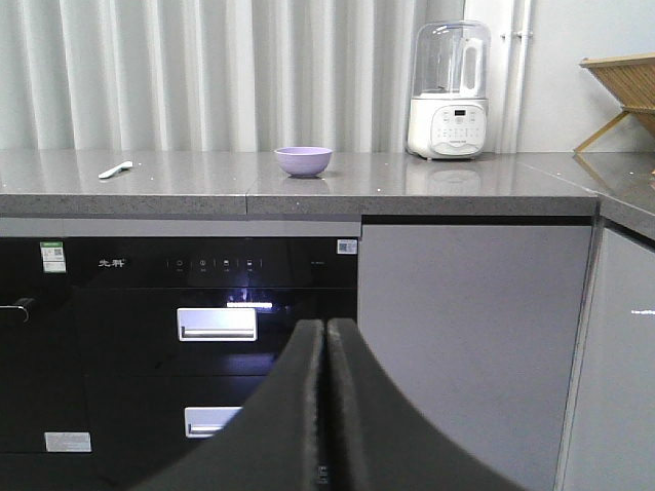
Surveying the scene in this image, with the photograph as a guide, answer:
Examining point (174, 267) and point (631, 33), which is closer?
point (174, 267)

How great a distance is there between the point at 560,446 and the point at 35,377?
45.55 inches

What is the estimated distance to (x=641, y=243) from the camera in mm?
874

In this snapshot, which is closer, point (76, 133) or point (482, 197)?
point (482, 197)

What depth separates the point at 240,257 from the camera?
3.367 ft

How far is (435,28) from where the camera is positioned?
136.6cm

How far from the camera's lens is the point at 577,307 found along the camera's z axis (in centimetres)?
106.1

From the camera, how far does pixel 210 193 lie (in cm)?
98.2

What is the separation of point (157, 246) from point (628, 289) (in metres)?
0.875

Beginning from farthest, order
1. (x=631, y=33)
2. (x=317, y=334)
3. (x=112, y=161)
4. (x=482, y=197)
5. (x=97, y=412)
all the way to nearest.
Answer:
(x=631, y=33) > (x=112, y=161) > (x=97, y=412) > (x=482, y=197) > (x=317, y=334)

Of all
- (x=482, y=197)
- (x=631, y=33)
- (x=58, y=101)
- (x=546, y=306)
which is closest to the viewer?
(x=482, y=197)

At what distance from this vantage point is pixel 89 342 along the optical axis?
108.0cm

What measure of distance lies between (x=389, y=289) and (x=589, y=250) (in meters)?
0.400

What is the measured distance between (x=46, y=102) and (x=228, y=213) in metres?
0.957

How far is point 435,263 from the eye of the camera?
1.027 meters

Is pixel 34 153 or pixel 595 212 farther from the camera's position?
pixel 34 153

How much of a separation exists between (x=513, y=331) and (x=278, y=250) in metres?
0.518

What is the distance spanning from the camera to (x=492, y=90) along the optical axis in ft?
4.953

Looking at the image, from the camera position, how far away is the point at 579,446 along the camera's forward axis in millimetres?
1101

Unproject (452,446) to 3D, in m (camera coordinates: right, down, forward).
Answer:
(0.017, 0.027, 0.071)

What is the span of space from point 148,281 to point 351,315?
42.0 centimetres

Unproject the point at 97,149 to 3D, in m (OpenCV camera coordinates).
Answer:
(-0.722, -0.302, 1.599)

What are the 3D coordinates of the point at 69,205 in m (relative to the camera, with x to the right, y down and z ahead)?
(-0.490, -0.076, 0.974)
